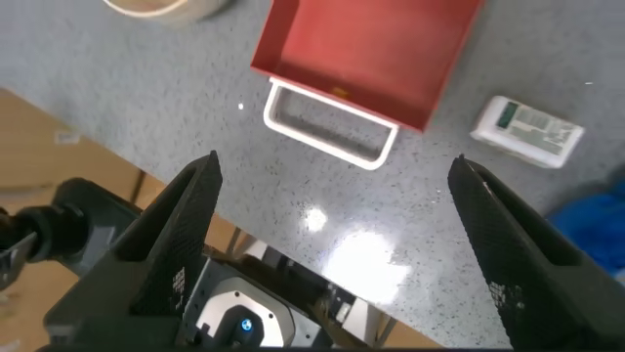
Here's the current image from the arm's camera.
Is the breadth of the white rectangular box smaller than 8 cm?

yes

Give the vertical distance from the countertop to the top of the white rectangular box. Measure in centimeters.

~4.3 cm

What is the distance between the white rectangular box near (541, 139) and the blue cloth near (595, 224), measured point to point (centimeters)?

~8.5 cm

